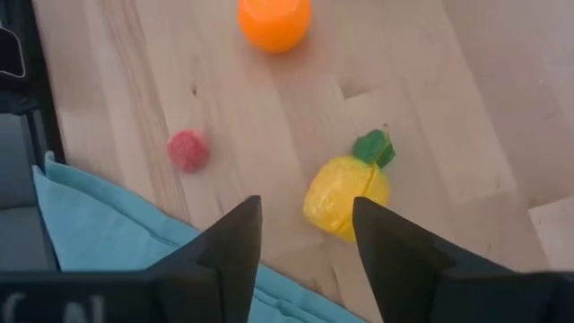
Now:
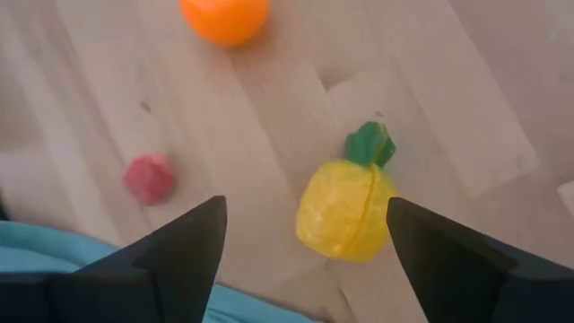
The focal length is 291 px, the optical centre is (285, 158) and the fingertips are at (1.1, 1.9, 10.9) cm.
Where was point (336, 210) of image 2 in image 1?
[339, 194]
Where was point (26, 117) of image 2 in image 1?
[96, 87]
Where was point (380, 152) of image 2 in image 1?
[381, 154]
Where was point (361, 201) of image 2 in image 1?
[360, 190]
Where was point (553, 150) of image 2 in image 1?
[529, 177]
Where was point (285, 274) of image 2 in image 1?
[288, 246]
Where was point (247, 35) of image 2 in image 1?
[287, 46]
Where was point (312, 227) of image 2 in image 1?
[317, 205]
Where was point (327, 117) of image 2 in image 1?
[342, 121]
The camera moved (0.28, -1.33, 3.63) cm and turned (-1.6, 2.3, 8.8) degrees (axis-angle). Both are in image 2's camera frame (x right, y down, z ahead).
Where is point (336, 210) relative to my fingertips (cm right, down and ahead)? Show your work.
Match in image 1: (339, 194)
Lens distortion: small
With the camera's turn undone = (339, 194) rotated by (1.6, -2.3, -8.8) degrees = (331, 178)
Parallax in y = 178 - 210 = -32 px
Pixels from centre = 178 - 158 = 20 px
Depth = (focal length × move down - pixels from centre × move ahead) / parallax = (291 × (-1.33) - 20 × 3.63) / (-32) = (-387.03 - 72.6) / (-32) = -459.63 / (-32) = 14.4 cm
Right of the camera = (x - centre x) × depth / focal length = (336 - 285) × 14.4 / 291 = 2.5 cm
Down from the camera = (y - centre y) × depth / focal length = (210 - 158) × 14.4 / 291 = 2.6 cm
Offset = (right, down, depth) - fingertips = (2.5, 2.6, 14.4) - (1.1, 1.9, 10.9) = (1.4, 0.7, 3.5) cm
Between the fingers? no
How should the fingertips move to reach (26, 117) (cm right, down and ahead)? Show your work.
Match in image 1: (96, 87)
Lens distortion: small
With the camera's turn undone = (96, 87) rotated by (1.6, -2.3, -8.8) degrees = (68, 108)
Parallax in x = 68 - 26 = 42 px
Pixels from centre = 68 - 285 = -217 px
Depth = (focal length × move right - pixels from centre × move ahead) / parallax = (291 × 0.28 - (-217) × 3.63) / 42 = (81.48 - (-787.71)) / 42 = 869.19 / 42 = 20.7 cm
Right of the camera ≈ -18.7 cm
Down from the camera ≈ -2.9 cm
Offset = (right, down, depth) - fingertips = (-18.7, -2.9, 20.7) - (1.1, 1.9, 10.9) = (-19.8, -4.8, 9.8) cm
Between the fingers? no
